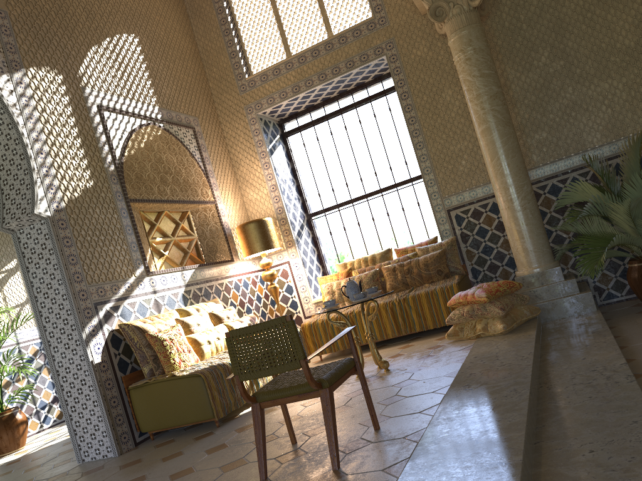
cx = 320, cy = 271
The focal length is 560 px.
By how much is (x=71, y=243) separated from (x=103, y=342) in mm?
1339

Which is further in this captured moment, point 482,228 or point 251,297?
point 251,297

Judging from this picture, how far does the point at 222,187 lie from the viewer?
35.9 ft

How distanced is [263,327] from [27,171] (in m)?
4.51

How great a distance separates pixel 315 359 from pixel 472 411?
5.85 meters

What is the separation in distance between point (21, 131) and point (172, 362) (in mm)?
3432

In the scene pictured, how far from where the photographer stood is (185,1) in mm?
11577

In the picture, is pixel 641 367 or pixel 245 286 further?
pixel 245 286

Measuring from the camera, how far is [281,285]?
448 inches

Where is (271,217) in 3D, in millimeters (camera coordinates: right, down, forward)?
(-1002, -1111, 11307)

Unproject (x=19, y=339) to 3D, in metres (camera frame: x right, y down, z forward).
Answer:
(-6.39, 1.43, 11.74)

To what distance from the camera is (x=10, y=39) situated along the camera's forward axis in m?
7.16

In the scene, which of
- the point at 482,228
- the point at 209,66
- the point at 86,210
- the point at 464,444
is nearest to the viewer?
the point at 464,444

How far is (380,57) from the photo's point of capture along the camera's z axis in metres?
10.2

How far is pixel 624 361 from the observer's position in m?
5.28

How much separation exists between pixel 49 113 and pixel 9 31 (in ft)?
3.64

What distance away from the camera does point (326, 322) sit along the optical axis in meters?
9.65

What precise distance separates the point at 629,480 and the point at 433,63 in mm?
8285

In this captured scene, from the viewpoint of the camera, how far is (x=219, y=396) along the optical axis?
22.5 feet

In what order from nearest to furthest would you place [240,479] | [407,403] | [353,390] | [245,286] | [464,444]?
[464,444], [240,479], [407,403], [353,390], [245,286]

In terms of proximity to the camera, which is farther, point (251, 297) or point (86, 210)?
point (251, 297)

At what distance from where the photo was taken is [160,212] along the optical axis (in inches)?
371

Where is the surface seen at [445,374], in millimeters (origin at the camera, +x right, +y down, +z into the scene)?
(1369, 1131, 6106)
